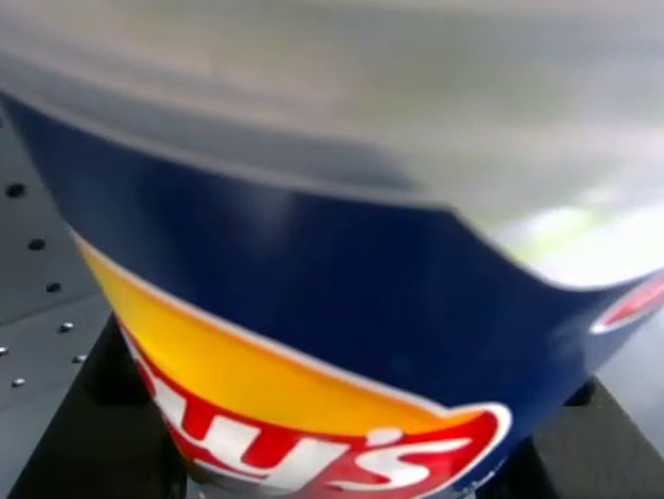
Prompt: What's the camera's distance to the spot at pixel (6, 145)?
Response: 7.0 inches

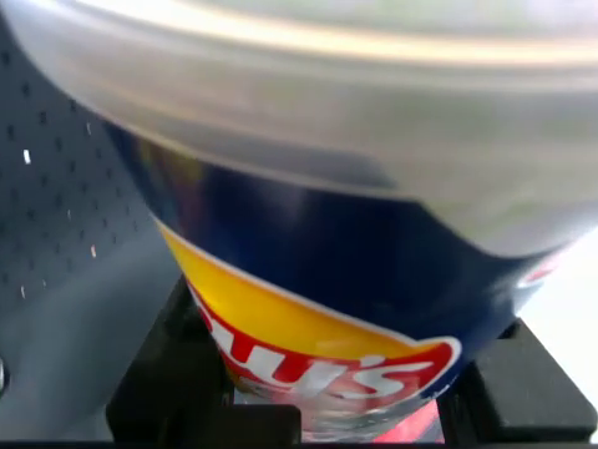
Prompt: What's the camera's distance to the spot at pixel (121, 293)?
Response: 15.7 inches

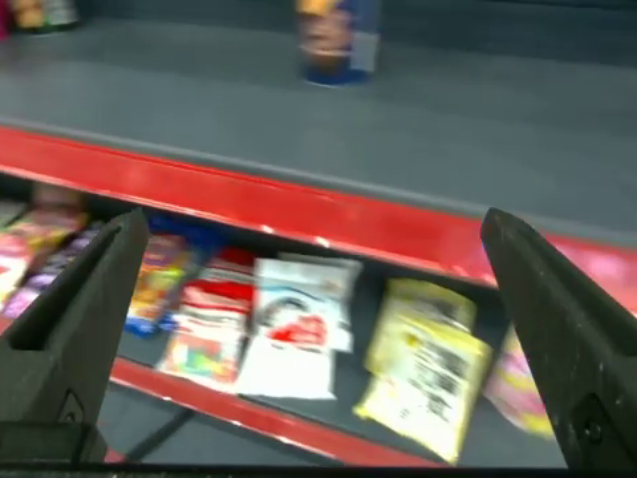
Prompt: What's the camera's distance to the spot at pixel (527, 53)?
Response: 20.2 inches

